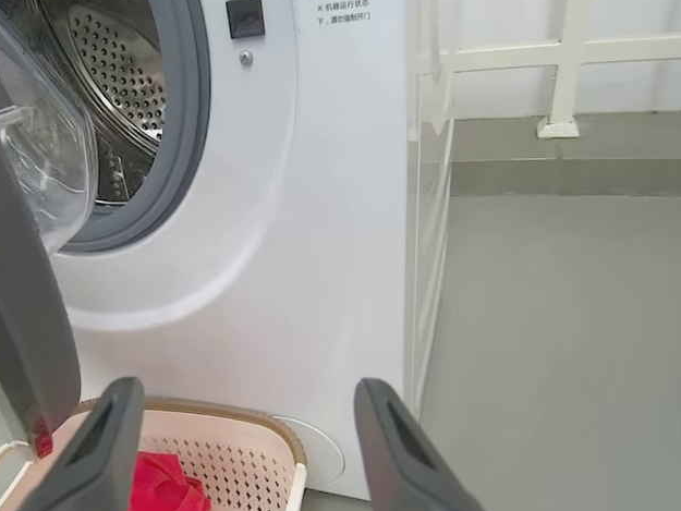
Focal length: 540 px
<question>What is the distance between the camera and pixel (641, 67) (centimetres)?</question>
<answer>117.2 centimetres, roughly.</answer>
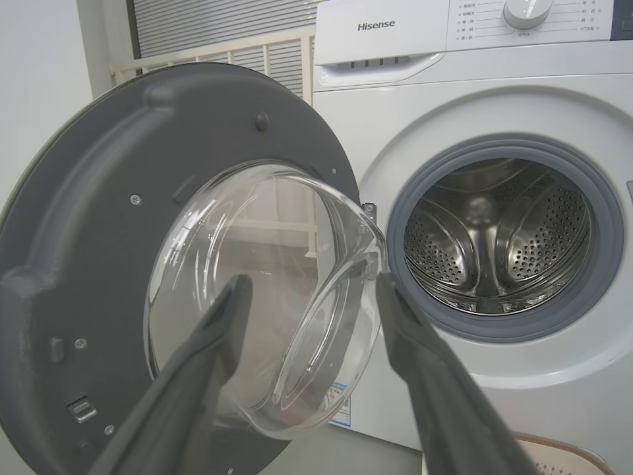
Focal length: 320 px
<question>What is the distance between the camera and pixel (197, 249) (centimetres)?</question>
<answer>25.7 centimetres, roughly.</answer>
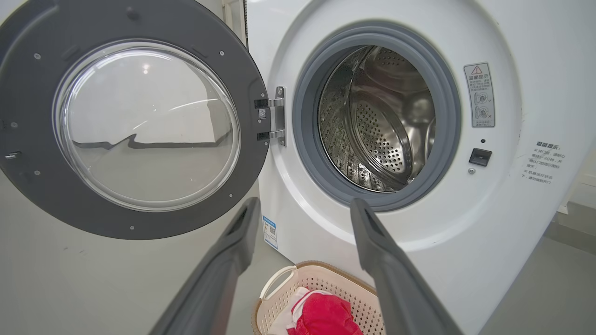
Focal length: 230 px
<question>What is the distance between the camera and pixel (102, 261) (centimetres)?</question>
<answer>71.6 centimetres, roughly.</answer>
